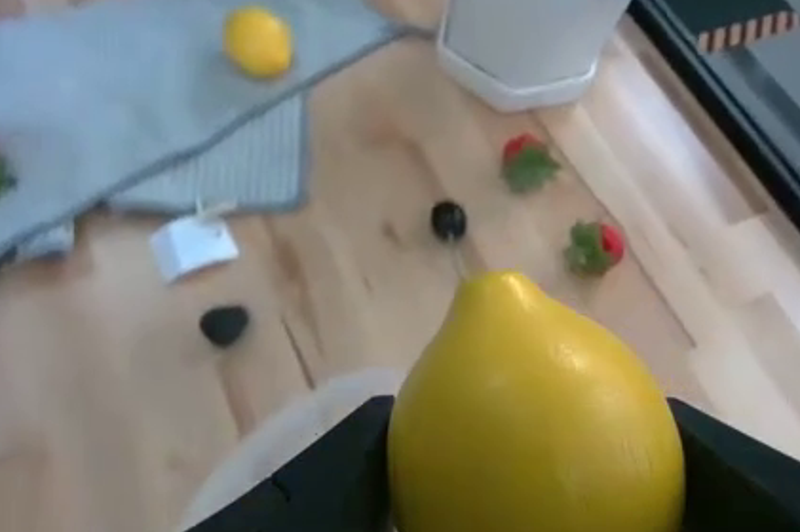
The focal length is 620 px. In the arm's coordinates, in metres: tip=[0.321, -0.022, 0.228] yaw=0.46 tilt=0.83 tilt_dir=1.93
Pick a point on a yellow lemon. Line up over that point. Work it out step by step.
Yellow lemon: pixel (531, 462)
Where the gripper would land: (541, 424)
Gap right in the image ≈ -0.007 m
Gap up in the image ≈ -0.013 m
Image right, in the arm's axes = (cos(yaw), sin(yaw)) = (cos(0.46), sin(0.46)) = (0.896, 0.444)
Image up, in the arm's axes = (-sin(yaw), cos(yaw)) = (-0.444, 0.896)
Move = gap right * image right + gap up * image up = -0.007 * (0.896, 0.444) + (-0.013) * (-0.444, 0.896) = (-0.001, -0.015) m
Target = tip + move = (0.321, -0.022) + (-0.001, -0.015) = (0.320, -0.037) m
Distance to move = sqrt((-0.001)^2 + (-0.015)^2) = 0.015 m
Lined up to begin with (within 0.02 m)? 0.015 < 0.02, so yes
